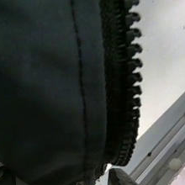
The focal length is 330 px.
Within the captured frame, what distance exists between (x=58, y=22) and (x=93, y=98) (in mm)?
22

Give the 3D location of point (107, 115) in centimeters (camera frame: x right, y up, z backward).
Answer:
(0.4, -0.6, -8.9)

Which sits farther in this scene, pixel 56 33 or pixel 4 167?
pixel 4 167

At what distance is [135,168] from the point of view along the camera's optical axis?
0.229 metres

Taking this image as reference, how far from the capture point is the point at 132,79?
0.267 ft

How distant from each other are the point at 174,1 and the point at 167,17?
0.015 metres

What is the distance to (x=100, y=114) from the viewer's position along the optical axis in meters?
0.087

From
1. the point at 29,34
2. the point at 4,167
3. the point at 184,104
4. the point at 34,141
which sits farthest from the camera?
the point at 184,104

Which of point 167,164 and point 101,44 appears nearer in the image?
point 101,44

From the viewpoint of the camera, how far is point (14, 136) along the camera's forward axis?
3.92 inches

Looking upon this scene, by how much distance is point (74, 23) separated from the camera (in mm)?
69

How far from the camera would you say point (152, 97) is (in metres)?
0.232

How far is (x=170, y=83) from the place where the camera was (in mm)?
245

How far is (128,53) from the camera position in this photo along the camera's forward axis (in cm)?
7.7

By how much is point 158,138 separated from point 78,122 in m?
0.172

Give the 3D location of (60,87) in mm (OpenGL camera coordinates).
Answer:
(-8, 1, -80)

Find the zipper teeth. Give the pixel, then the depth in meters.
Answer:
(122, 43), 0.076 meters

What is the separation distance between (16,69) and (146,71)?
16.1cm
